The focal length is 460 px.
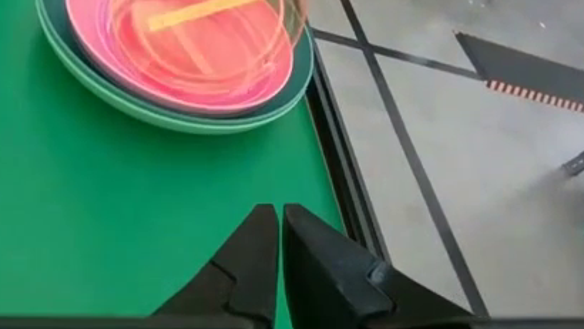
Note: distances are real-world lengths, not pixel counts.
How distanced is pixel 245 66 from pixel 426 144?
5.957 ft

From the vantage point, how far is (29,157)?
0.970 feet

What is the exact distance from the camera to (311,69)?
1.394 ft

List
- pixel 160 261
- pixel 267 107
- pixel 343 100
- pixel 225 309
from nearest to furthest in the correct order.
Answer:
pixel 225 309 → pixel 160 261 → pixel 267 107 → pixel 343 100

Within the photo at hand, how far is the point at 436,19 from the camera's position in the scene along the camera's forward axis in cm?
296.1

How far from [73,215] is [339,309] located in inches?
10.49

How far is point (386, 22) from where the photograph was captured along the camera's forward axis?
2.65m

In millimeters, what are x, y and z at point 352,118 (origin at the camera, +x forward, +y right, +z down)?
(1976, 245, -191)

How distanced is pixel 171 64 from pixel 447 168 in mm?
1864

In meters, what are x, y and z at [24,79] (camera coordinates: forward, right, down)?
(0.329, -0.205, -0.065)

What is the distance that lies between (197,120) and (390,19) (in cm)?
256.6

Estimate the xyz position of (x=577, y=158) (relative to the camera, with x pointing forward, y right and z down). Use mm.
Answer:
(2528, 1422, -33)

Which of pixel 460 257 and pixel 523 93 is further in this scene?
pixel 523 93

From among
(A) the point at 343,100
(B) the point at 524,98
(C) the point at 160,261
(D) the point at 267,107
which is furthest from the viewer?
(B) the point at 524,98

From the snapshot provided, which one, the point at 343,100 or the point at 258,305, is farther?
the point at 343,100

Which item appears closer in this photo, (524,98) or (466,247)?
(466,247)

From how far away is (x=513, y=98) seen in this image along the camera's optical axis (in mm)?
2770

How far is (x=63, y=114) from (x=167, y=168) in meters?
0.09

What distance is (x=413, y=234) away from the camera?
1741mm

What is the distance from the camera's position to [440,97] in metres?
2.41

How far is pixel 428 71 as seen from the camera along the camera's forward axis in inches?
98.93

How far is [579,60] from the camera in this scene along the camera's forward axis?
359.7cm

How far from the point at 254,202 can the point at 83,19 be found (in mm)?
195
